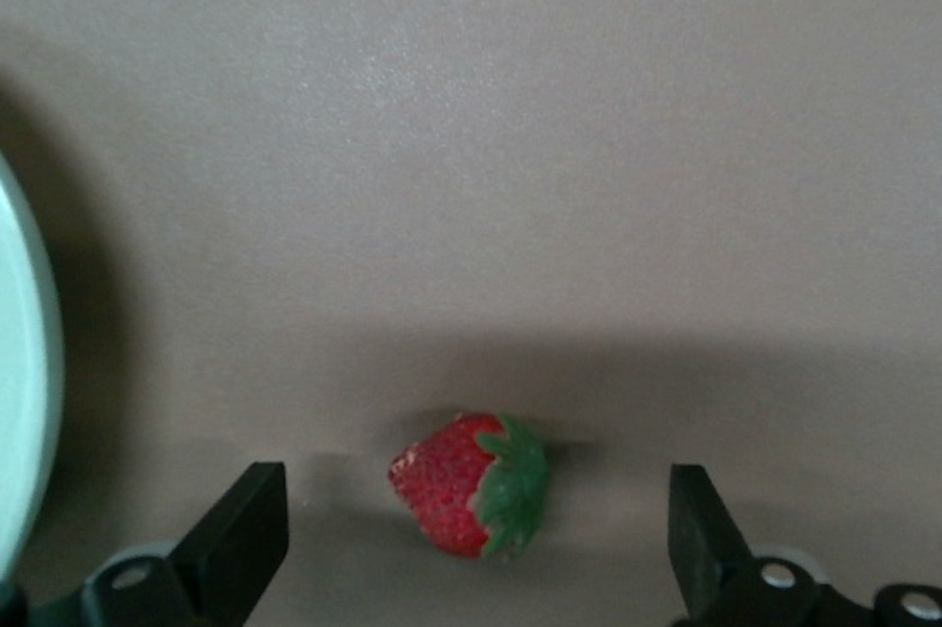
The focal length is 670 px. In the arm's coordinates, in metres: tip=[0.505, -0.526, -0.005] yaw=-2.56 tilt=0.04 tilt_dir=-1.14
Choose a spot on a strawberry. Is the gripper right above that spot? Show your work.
Strawberry: at (471, 485)
Where the gripper would land: (479, 480)
Offset right in the image ≈ 0.000 m
Offset up in the image ≈ 0.009 m
Image right, in the arm's axes = (cos(yaw), sin(yaw)) = (cos(-2.56), sin(-2.56)) = (-0.836, -0.549)
Image up, in the arm's axes = (-sin(yaw), cos(yaw)) = (0.549, -0.836)
Move = offset right × image right + offset up × image up = 0.000 × (-0.836, -0.549) + 0.009 × (0.549, -0.836) = (0.005, -0.008) m
New position = tip + move = (0.505, -0.526) + (0.005, -0.008) = (0.510, -0.534) m
Distance to move = √(0.005² + (-0.008)²) = 0.009 m
Lined up (within 0.02 m)? 0.009 < 0.02, so yes
